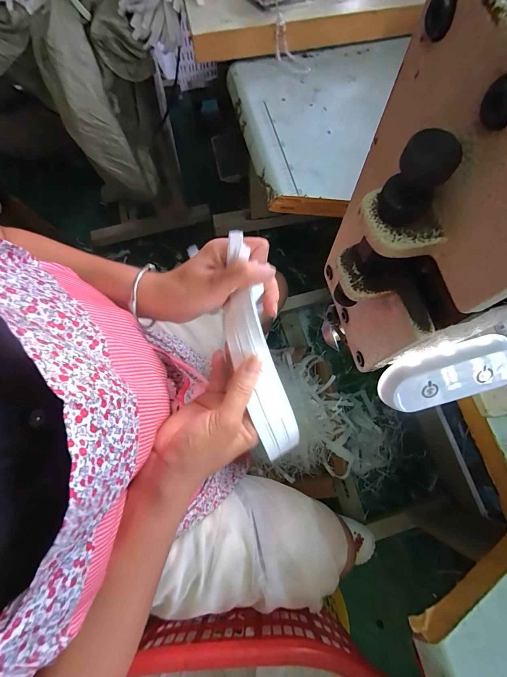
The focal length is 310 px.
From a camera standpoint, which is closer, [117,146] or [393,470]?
[117,146]

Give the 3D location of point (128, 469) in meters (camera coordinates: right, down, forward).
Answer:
(-0.084, 0.088, 0.205)

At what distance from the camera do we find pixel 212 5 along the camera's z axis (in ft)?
1.715

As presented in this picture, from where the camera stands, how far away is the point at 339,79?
53.4 cm

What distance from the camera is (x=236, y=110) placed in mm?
551

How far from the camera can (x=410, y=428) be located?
3.708 feet

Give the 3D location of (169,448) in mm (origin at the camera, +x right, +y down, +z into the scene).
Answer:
(-72, 94, 262)

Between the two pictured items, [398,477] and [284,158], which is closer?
[284,158]

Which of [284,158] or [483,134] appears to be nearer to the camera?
[483,134]

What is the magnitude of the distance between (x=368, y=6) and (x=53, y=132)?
1.347m

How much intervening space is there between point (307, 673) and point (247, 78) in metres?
1.128

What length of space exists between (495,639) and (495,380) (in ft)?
1.060

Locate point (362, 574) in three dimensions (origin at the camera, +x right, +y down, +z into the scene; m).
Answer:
(0.347, 0.748, 0.968)

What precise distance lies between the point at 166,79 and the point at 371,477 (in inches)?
75.47

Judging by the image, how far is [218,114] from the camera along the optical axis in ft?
4.576

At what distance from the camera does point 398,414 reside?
1097 mm

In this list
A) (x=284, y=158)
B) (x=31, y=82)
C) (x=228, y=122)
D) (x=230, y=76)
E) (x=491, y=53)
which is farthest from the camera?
(x=228, y=122)

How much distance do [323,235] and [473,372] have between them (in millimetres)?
1229

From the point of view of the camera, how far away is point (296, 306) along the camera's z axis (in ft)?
3.682

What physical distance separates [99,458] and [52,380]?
0.050 m

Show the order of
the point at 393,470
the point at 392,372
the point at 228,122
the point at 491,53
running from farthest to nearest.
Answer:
the point at 228,122 > the point at 393,470 > the point at 392,372 > the point at 491,53

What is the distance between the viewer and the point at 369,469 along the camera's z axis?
100.4 centimetres

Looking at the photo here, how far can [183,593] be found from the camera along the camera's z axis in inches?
16.49
